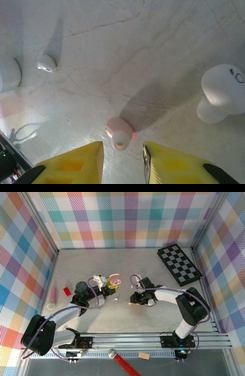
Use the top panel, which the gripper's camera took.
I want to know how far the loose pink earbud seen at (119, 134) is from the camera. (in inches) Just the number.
3.9

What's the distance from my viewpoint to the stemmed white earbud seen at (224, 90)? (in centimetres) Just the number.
5.9

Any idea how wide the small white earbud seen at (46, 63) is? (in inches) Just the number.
0.7

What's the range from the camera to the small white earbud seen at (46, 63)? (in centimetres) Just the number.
14.3

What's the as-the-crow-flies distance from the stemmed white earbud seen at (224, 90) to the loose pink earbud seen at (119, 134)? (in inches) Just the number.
2.5

